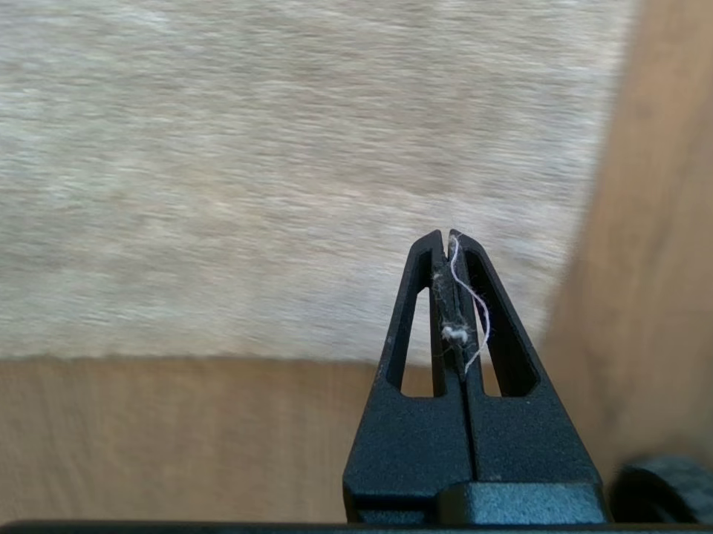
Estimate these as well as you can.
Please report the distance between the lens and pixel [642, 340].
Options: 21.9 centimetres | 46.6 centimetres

46.6 centimetres

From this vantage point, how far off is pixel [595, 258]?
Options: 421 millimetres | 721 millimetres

421 millimetres

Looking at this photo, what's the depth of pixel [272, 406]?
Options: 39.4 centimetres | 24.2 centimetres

39.4 centimetres

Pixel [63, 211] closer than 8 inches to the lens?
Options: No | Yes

No

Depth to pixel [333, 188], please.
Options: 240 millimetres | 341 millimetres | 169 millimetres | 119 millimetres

341 millimetres

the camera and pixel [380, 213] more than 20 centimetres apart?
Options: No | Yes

Yes

